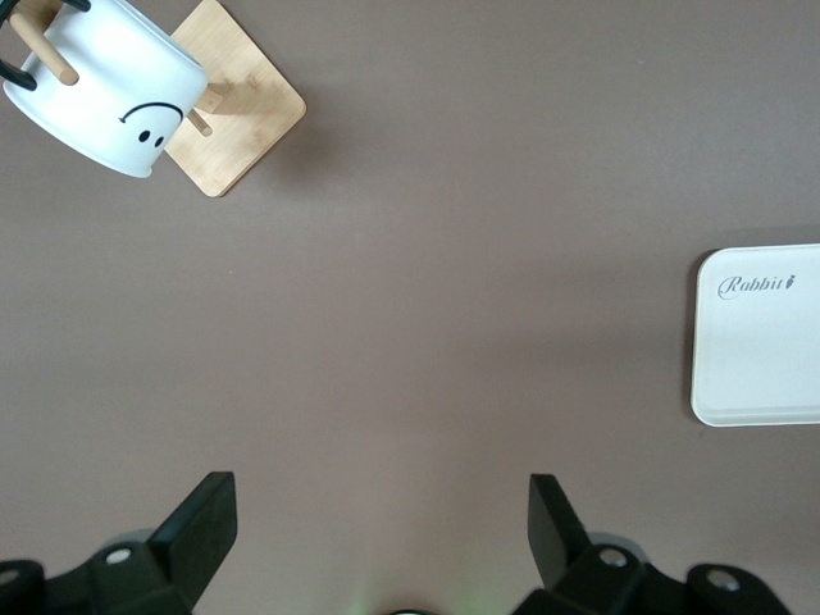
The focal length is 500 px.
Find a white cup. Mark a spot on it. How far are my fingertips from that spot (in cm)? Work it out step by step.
Where the fingertips would meet: pixel (382, 500), depth: about 16.4 cm
White cup: pixel (141, 83), depth: about 31.1 cm
Forward = object depth - fingertip depth = 31.1 - 16.4 = 14.7 cm
Right of the fingertips: about -16.2 cm
Down from the fingertips: about -20.7 cm
Total distance = sqrt(forward^2 + right^2 + down^2) = sqrt(14.7^2 + (-16.2)^2 + (-20.7)^2) = 30.1 cm
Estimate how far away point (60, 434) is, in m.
0.670
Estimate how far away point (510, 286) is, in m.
0.603
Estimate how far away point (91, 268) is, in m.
0.625
